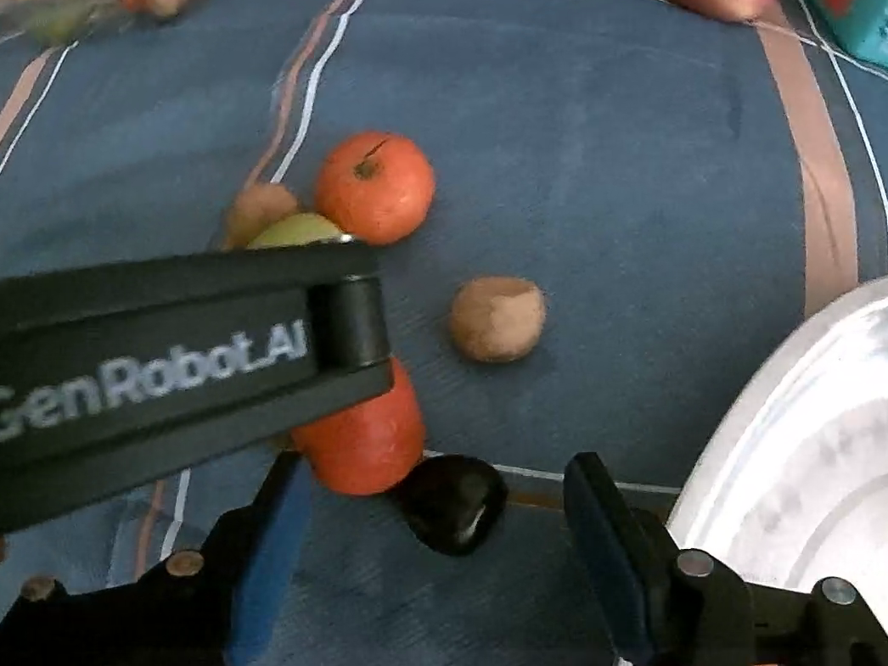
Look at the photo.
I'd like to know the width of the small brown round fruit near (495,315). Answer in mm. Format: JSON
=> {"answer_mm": 25}
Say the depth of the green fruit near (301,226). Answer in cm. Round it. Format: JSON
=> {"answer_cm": 14}
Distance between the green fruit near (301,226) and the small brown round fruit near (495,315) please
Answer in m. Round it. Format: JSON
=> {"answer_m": 0.06}
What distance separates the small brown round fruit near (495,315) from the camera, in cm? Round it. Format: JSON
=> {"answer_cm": 13}
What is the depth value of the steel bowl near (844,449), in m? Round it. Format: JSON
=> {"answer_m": 0.13}
